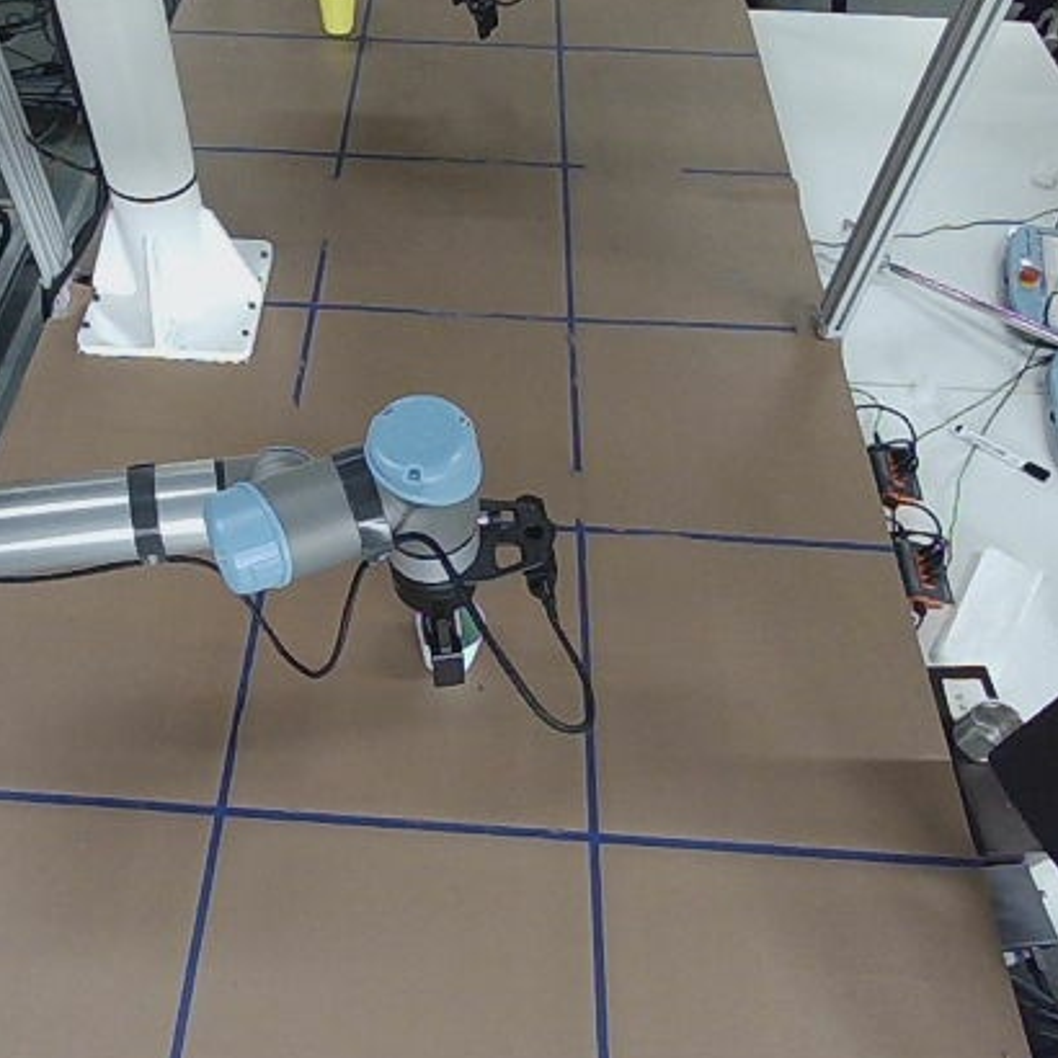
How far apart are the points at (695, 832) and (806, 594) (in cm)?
35.4
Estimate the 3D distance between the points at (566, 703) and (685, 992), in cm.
31.4
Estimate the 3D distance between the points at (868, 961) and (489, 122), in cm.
149.4
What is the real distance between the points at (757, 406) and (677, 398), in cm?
11.3
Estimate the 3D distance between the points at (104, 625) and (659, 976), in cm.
72.7
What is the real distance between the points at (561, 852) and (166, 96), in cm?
100.3
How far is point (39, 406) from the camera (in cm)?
136.1
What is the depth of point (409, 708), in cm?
109.1
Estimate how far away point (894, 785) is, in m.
1.041
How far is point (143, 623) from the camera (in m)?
1.156
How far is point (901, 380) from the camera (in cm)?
154.0
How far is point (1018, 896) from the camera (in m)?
1.039
